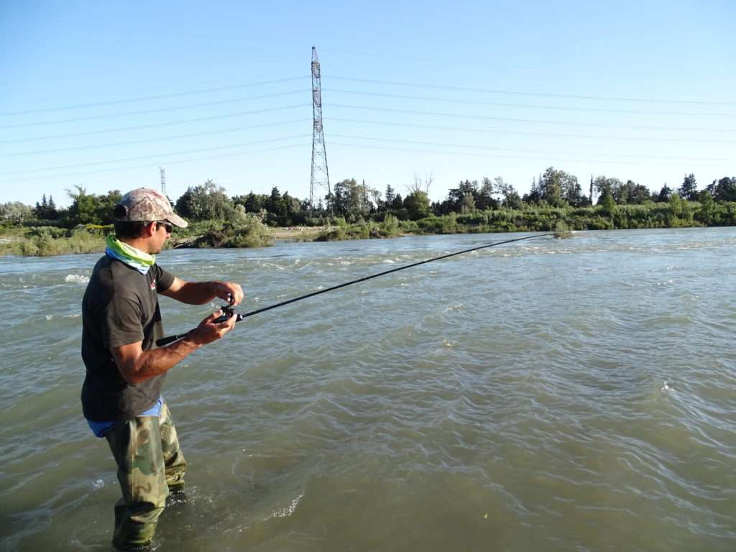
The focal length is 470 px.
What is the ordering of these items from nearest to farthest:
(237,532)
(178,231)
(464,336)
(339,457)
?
(237,532) → (339,457) → (464,336) → (178,231)

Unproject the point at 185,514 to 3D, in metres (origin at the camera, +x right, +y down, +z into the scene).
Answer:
(-1.26, 1.65, 3.24)

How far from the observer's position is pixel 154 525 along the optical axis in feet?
9.07

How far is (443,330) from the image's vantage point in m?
8.05

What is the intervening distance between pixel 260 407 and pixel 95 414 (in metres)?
2.60

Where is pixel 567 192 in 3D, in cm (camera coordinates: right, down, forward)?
(3273, -1374, 7712)

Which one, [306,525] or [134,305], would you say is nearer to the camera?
[134,305]

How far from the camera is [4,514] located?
329 cm

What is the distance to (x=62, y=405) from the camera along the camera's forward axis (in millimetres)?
5270

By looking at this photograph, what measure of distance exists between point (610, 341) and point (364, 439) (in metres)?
4.61

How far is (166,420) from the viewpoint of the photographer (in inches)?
125

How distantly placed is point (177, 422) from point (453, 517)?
2930 millimetres

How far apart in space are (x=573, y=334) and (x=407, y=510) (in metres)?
5.24

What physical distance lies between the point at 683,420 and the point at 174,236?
4224 centimetres

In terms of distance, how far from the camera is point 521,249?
26.9 m

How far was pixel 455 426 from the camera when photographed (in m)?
4.39

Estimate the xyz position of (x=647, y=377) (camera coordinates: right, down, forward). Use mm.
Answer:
(3211, 1167, 5391)

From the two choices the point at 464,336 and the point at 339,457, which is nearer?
the point at 339,457

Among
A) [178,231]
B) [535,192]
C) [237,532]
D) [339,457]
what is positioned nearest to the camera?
[237,532]

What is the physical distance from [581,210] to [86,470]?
2192 inches

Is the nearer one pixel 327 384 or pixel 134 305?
pixel 134 305

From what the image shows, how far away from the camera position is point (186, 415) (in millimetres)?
4891

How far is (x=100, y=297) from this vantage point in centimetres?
238
